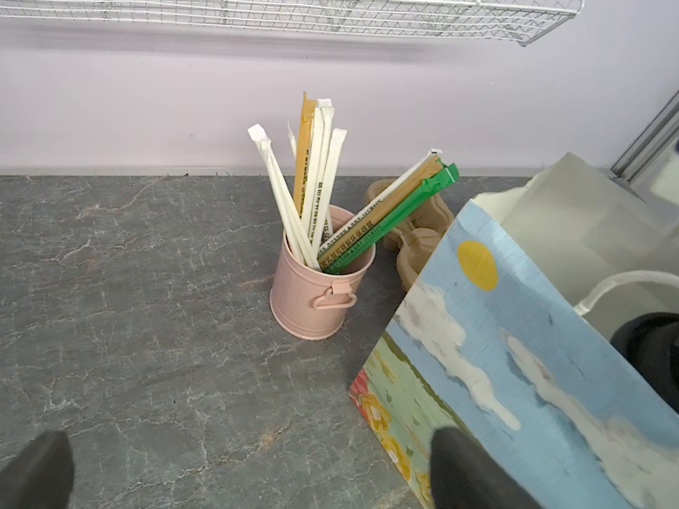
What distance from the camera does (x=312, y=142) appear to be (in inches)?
16.65

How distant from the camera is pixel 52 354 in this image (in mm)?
400

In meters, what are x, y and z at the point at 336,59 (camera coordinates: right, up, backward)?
(-0.007, 0.256, -0.588)

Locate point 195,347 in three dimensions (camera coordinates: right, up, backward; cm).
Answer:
(-16.0, -9.6, -45.2)

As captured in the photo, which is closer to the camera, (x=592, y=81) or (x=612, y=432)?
(x=612, y=432)

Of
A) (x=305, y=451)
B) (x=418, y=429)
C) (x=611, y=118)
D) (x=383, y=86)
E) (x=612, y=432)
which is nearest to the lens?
(x=612, y=432)

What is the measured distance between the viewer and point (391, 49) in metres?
0.604

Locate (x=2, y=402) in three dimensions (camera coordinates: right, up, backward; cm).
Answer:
(-32.6, -13.7, -36.1)

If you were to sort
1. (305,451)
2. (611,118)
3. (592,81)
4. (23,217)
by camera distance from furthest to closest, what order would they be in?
1. (611,118)
2. (592,81)
3. (23,217)
4. (305,451)

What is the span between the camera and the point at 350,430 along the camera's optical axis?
452 mm

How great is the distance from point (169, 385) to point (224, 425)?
68 millimetres

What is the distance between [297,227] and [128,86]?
12.32 inches

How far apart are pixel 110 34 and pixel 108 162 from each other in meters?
0.191

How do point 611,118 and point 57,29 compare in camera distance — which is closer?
point 57,29

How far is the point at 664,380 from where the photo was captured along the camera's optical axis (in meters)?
0.275

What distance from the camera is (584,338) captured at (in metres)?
0.253

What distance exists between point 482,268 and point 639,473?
0.113 meters

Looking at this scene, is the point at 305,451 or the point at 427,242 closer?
the point at 305,451

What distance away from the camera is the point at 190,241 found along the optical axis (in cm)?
53.5

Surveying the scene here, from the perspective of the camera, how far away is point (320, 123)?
41.8 cm

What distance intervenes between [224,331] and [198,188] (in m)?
0.225

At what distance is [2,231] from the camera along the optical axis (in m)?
0.462

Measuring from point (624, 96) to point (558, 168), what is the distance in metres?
0.575
